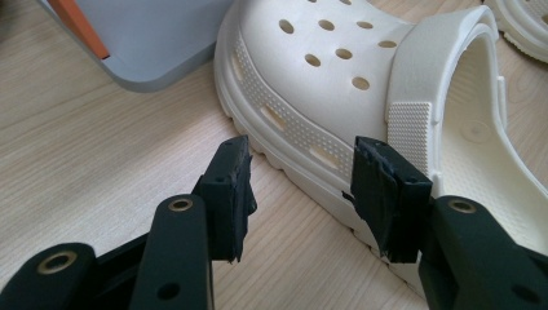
The distance between the lens and the cream perforated foam clog at pixel (x=362, y=83) is 0.13 meters.
Pixel (x=246, y=258) has a depth from the camera of 0.16 meters.
The range from the camera to pixel (x=525, y=116) is 0.26 meters.
From where the picture was taken, pixel (x=543, y=92) is about 0.28 meters away.
Pixel (x=82, y=155) lies at a distance from the cream perforated foam clog at pixel (x=362, y=83) of about 0.16 meters.
